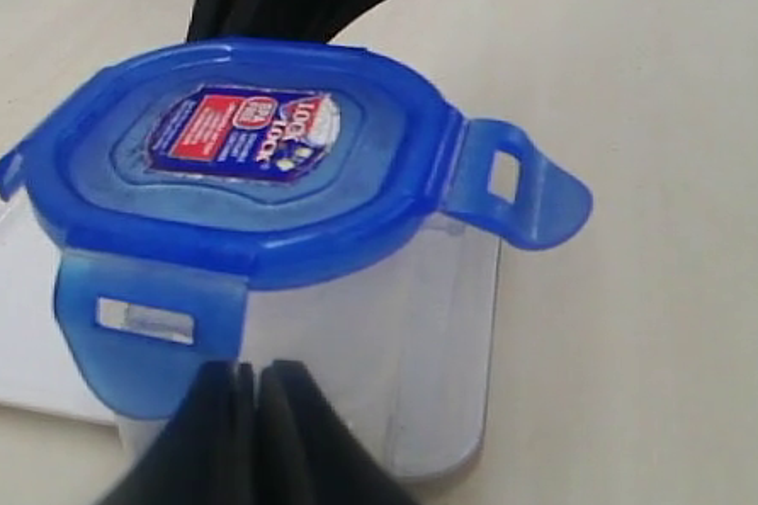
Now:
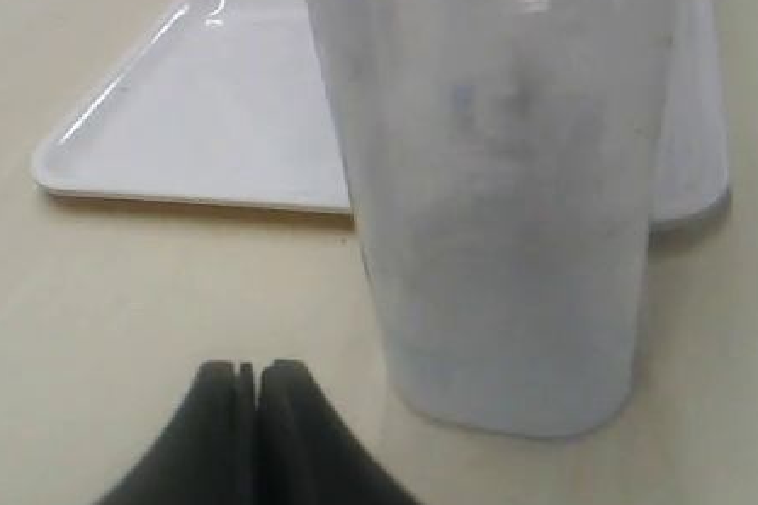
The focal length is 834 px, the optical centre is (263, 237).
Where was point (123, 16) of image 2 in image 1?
out of view
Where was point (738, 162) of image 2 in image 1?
[493, 411]
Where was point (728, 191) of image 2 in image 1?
[479, 444]
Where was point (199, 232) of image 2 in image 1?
[26, 437]
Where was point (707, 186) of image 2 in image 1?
[463, 439]
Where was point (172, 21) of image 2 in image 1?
hidden
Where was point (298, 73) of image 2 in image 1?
hidden
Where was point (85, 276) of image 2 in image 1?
out of view
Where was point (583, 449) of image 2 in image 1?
out of view
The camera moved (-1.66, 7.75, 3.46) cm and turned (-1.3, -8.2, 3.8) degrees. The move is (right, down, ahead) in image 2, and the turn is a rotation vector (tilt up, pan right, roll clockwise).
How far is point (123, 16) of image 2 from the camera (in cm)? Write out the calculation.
Match in image 1: out of view, so can't triangulate
Estimated depth ~ 48.3 cm
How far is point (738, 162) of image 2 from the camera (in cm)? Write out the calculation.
Match in image 1: (493, 411)
Lens distortion: small
Corrected for the turn = (493, 411) rotated by (1.3, 8.2, -3.8) degrees = (637, 380)
Parallax in y = 380 - 162 = 218 px
Pixels from centre = 380 - 237 = 143 px
Depth = (focal length * move down - pixels from centre * move ahead) / parallax = (834 * 7.75 - 143 * 3.46) / 218 = (6463.5 - 494.78) / 218 = 5968.72 / 218 = 27.4 cm
